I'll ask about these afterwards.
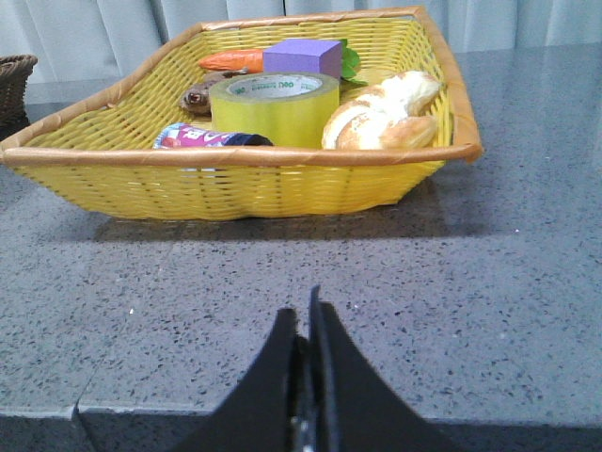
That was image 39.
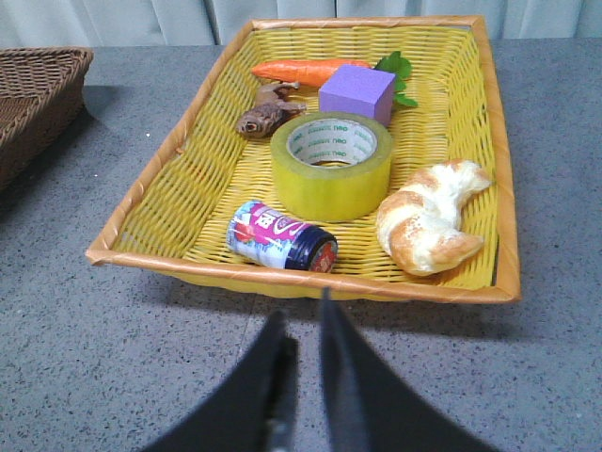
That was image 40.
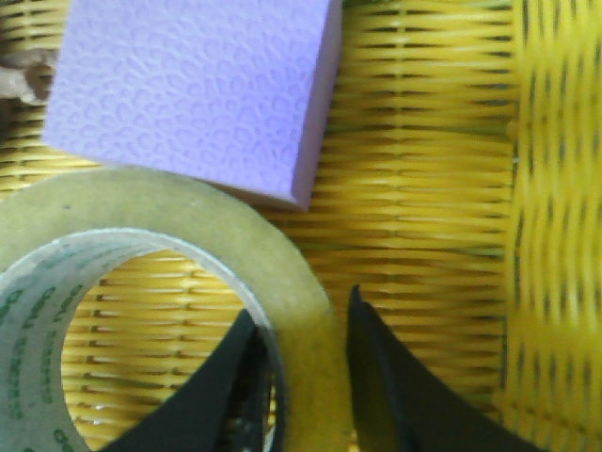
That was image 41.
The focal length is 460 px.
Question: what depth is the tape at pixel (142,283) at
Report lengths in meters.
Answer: Roughly 0.173 meters.

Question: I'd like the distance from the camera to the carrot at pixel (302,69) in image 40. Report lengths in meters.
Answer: I'd say 0.536 meters.

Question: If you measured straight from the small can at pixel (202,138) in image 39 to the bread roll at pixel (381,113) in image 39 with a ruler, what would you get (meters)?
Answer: That's roughly 0.119 meters.

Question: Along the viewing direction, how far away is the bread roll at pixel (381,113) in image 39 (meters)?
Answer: 0.303 meters, roughly.

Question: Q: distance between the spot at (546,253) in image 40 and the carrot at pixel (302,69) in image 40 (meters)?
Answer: Roughly 0.321 meters.

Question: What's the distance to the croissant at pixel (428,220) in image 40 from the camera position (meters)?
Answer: Approximately 0.331 meters.

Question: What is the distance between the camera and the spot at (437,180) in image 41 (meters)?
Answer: That's 0.161 meters.

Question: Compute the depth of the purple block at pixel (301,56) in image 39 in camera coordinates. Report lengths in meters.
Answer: Close to 0.434 meters.

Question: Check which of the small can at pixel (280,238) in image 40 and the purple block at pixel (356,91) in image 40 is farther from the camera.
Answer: The more distant is the purple block.

